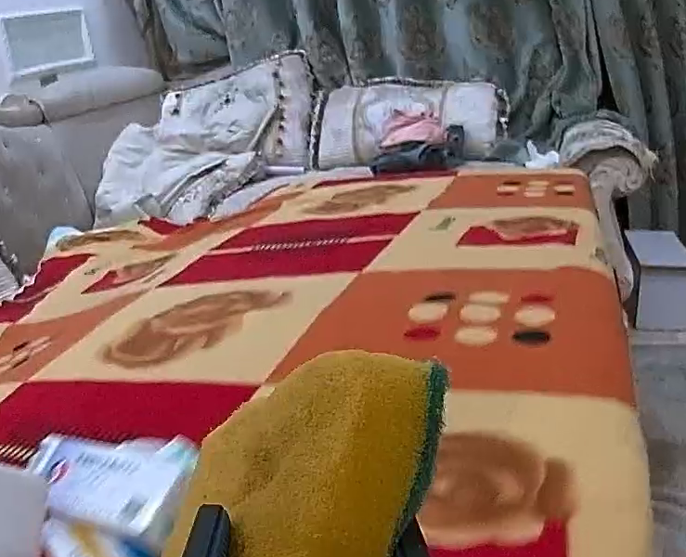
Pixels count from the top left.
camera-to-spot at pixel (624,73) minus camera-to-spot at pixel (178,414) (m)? 1.301 meters.
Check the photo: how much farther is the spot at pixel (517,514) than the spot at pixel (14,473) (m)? 0.102 meters.
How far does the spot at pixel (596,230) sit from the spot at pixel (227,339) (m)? 0.527 meters.
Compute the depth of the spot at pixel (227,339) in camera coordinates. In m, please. 0.595 meters.
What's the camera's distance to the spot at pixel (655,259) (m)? 1.416 meters.
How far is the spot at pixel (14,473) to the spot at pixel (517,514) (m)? 0.271 meters.
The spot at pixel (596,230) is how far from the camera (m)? 0.760 meters.
